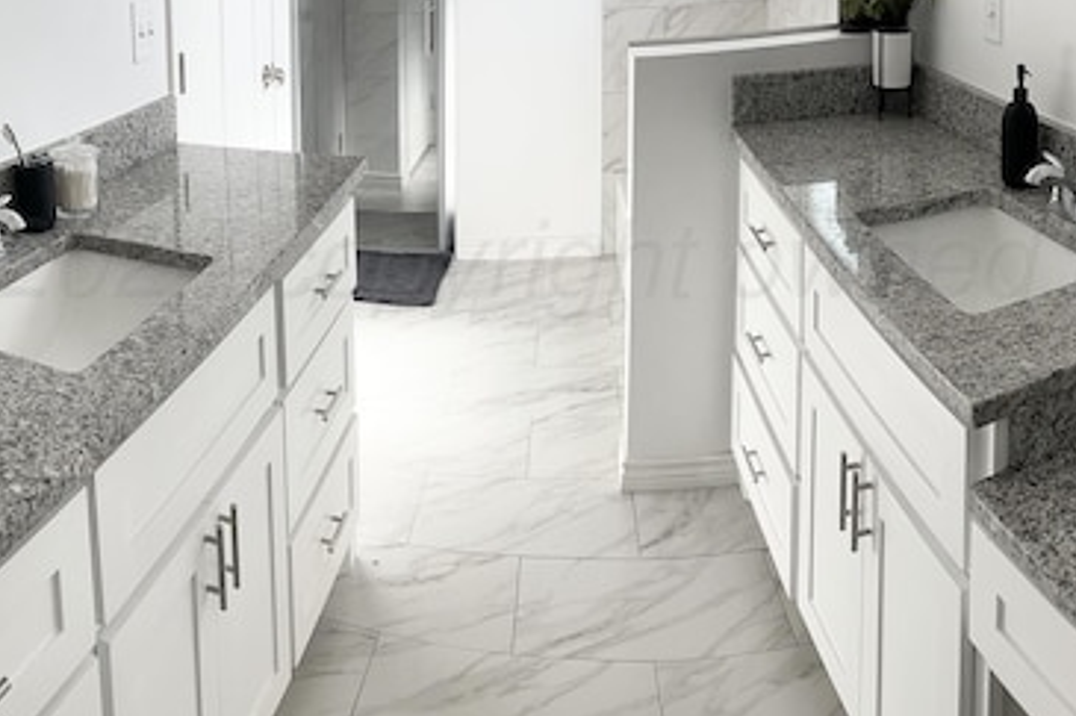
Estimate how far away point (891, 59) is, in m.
3.229
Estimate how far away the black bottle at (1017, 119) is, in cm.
254.3
